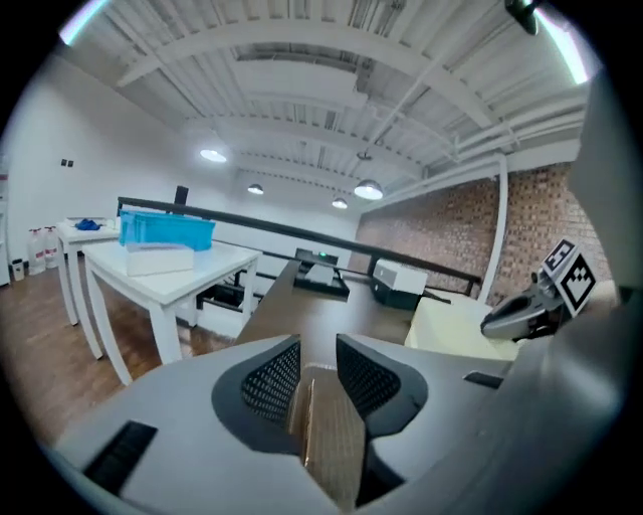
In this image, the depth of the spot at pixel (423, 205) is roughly 271cm.
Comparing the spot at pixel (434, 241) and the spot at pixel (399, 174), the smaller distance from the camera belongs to the spot at pixel (434, 241).
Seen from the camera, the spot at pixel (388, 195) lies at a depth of 398cm.
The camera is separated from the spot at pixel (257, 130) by 229cm.
